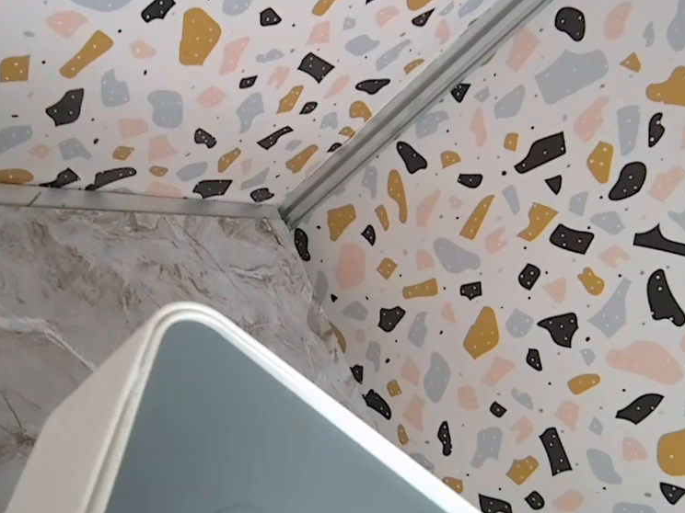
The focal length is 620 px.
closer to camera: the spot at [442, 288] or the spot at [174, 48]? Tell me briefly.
Should be the spot at [174, 48].
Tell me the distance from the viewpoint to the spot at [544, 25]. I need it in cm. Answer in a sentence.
Its depth is about 74.1 cm.
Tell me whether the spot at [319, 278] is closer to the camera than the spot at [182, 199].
No
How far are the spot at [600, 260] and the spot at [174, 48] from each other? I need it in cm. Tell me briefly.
Close to 48.7 cm.
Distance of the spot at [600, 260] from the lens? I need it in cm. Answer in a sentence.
Its depth is about 71.6 cm.
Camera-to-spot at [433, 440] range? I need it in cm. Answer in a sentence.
Its depth is about 81.0 cm.
